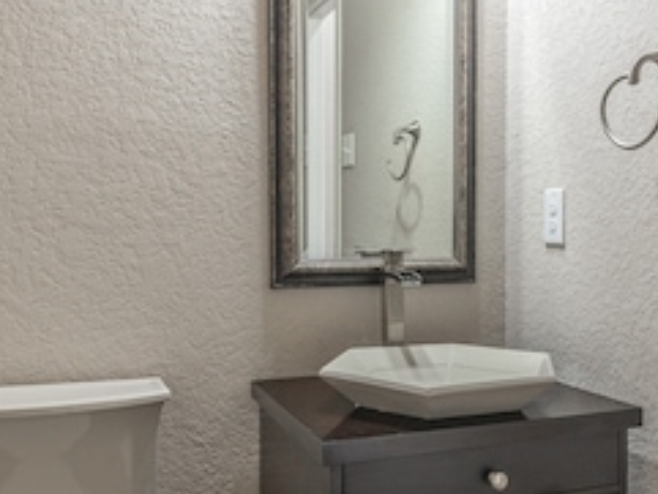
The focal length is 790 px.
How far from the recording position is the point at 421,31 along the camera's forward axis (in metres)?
1.89

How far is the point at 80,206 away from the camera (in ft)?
5.61

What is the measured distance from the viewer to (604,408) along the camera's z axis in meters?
1.43

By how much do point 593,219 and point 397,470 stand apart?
0.69 metres

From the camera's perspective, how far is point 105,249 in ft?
5.66

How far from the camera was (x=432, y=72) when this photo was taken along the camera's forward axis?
1.90 meters

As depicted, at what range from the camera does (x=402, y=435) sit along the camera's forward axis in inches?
52.4

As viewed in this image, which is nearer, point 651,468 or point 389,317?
point 651,468

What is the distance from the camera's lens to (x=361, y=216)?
1.86 metres

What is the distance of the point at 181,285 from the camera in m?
1.77

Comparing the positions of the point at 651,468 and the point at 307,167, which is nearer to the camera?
the point at 651,468

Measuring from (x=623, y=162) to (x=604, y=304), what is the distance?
298 mm

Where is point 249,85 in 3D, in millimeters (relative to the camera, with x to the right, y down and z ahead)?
(-166, -359, 1796)

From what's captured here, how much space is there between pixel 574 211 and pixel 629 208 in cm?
19

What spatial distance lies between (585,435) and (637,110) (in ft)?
2.08

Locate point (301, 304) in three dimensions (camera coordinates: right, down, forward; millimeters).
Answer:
(-53, 133, 1844)

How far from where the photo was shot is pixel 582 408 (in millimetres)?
1442

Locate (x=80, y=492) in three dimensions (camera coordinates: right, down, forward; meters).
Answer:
(-0.45, 0.46, 1.54)

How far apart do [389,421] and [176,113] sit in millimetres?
815

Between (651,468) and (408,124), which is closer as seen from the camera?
(651,468)

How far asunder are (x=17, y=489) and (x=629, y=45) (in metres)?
1.43
